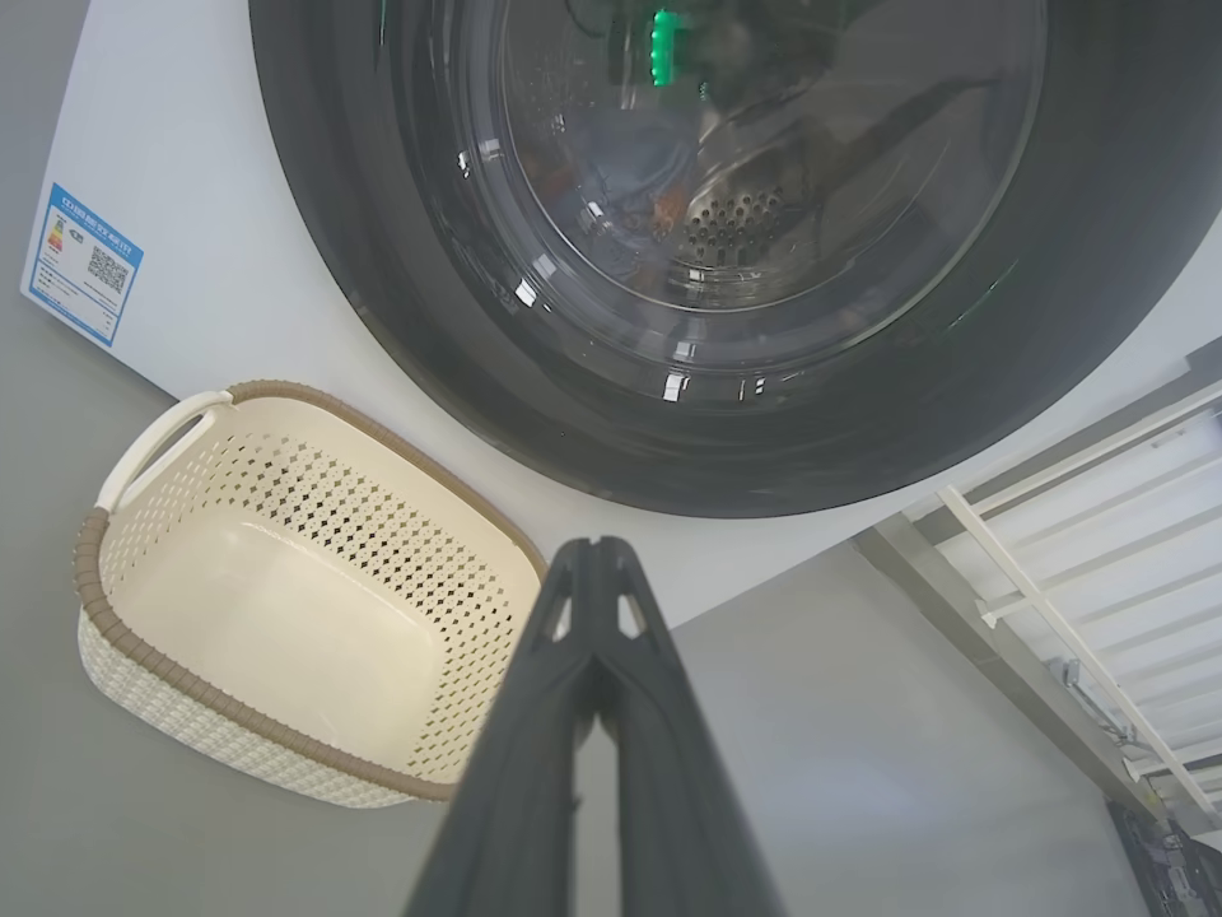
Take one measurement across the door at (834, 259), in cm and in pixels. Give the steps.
True size ≈ 46.4 cm
Edges: (322, 259), (1188, 259)
Apparent size = 1188 − 322 = 866 px
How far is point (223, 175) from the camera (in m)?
0.375
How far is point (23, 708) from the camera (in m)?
0.355
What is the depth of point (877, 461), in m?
0.396
